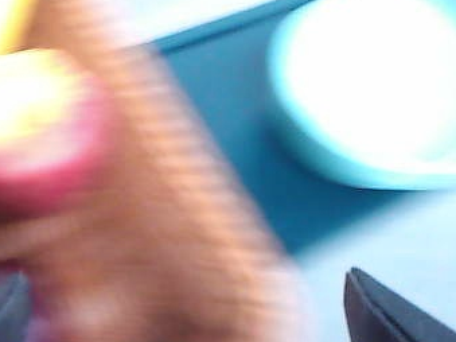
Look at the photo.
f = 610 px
Q1. From the wrist camera's view, if the gripper slides right, is it moving away from or toward the plum at (38, 338)?
(A) toward
(B) away from
A1. B

Q2. To group a napkin with the plum at (38, 338), which side of the photo, left or right, should it be placed on?
(A) right
(B) left
A2. B

